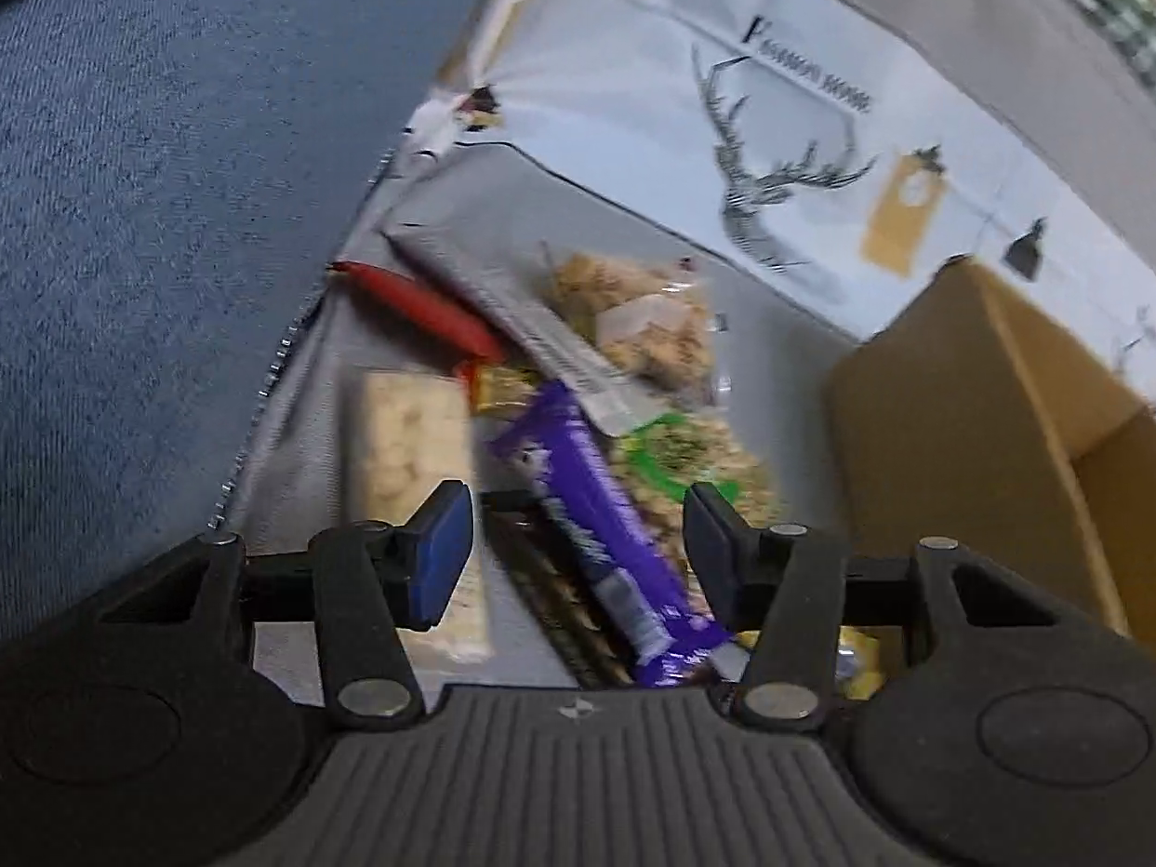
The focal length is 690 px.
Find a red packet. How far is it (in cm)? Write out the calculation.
Pixel: (423, 305)
Endpoints: (355, 261), (503, 357)
Apparent span = sqrt((503 - 355)**2 + (357 - 261)**2) = 176 px
True span ~ 7.8 cm
Depth = focal length * true span / apparent span = 690 * 7.8 / 176 = 30.6 cm
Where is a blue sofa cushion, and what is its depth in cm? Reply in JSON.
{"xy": [88, 128], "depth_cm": 8.8}
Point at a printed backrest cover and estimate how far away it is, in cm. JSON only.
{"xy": [787, 82], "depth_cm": 54.7}
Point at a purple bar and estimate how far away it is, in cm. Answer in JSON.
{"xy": [591, 519], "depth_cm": 23.4}
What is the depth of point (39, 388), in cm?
7.1
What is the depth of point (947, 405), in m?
0.329
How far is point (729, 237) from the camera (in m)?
0.508
